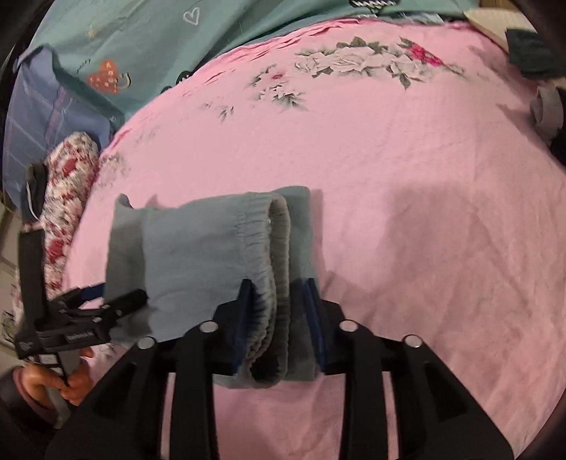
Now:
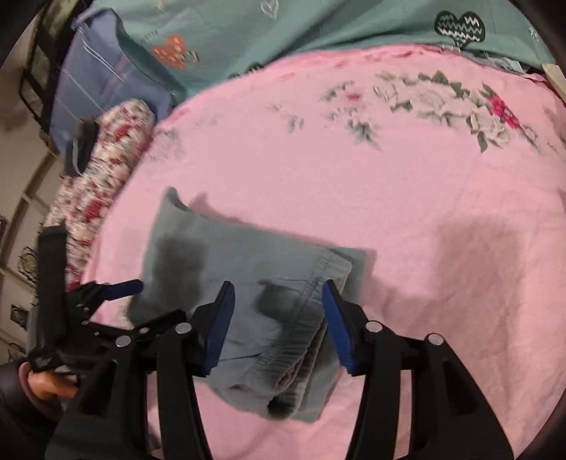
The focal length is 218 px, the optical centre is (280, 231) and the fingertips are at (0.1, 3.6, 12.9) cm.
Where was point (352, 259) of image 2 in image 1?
[296, 197]
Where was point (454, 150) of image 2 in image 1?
[378, 93]
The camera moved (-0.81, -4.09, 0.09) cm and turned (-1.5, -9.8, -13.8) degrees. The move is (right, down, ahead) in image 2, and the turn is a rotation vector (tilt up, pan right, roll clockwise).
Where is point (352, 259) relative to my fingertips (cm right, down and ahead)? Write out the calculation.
Same point in image 1: (296, 197)
Lens distortion: small
Without the rotation = (296, 197) rotated by (1.5, 9.8, 13.8) degrees = (343, 200)
Shift in y = 200 − 259 = -59 px
Pixels from centre = 200 − 231 = -31 px
Depth = (focal length × move down − pixels from centre × move ahead) ÷ shift = (218 × (-4.09) − (-31) × 0.09) ÷ (-59) = (-891.62 − (-2.79)) ÷ (-59) = -888.83 ÷ (-59) = 15.1 cm
Right of the camera ≈ 5.3 cm
Down from the camera ≈ 2.1 cm
From the fingertips = (right, down, depth) − fingertips = (5.3, 2.1, 15.1) − (0.1, 3.6, 12.9) = (5.2, -1.5, 2.2) cm
Between the fingers? no
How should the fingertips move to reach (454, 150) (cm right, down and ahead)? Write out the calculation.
Same point in image 1: (378, 93)
Lens distortion: too large to triangulate
Depth ≈ 16.3 cm
Right of the camera ≈ 18.5 cm
Down from the camera ≈ -8.6 cm
From the fingertips = (right, down, depth) − fingertips = (18.5, -8.6, 16.3) − (0.1, 3.6, 12.9) = (18.4, -12.2, 3.4) cm
Between the fingers? no
